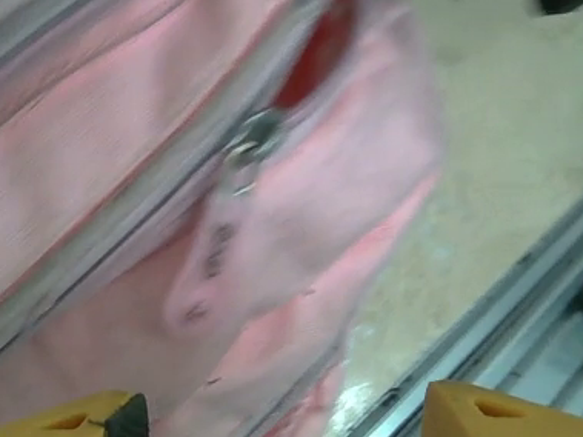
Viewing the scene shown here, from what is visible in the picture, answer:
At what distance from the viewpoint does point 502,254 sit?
1.155ft

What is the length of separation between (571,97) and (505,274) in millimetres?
156

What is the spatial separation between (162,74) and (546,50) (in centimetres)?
38.4

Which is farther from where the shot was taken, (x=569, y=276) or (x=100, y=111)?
(x=569, y=276)

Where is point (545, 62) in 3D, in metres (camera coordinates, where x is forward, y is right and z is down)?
(0.421, 0.177, -0.109)

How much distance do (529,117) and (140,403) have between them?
36.6 centimetres

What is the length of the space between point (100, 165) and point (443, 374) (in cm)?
24.8

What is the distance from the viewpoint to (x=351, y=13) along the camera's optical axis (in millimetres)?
135

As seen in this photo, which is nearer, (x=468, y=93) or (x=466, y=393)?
(x=466, y=393)

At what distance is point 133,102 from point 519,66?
1.161 feet

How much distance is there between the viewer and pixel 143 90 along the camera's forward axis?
0.376 feet

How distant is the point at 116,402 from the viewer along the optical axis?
85 mm

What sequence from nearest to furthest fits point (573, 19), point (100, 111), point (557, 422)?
1. point (557, 422)
2. point (100, 111)
3. point (573, 19)

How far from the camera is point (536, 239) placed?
36.9 centimetres

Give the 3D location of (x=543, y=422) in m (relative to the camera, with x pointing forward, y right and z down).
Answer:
(0.077, 0.032, 0.026)

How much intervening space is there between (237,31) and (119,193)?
39 millimetres

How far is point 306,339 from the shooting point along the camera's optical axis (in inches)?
5.99

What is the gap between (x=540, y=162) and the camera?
15.32 inches

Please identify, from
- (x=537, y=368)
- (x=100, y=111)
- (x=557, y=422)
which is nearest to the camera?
(x=557, y=422)

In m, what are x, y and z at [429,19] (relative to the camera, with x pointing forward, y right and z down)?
(0.380, 0.088, -0.126)

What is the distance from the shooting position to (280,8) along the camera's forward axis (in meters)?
0.11

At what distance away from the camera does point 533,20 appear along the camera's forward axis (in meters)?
0.43

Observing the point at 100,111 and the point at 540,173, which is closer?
the point at 100,111
